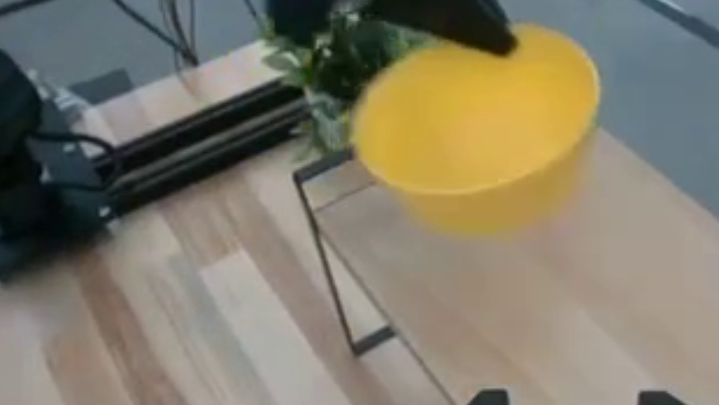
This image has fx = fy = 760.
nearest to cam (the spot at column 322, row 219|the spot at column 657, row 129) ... The spot at column 322, row 219.
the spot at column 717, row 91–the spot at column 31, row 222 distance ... 182 centimeters.
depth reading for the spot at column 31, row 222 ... 70 centimeters.
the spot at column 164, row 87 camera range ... 87 centimeters.
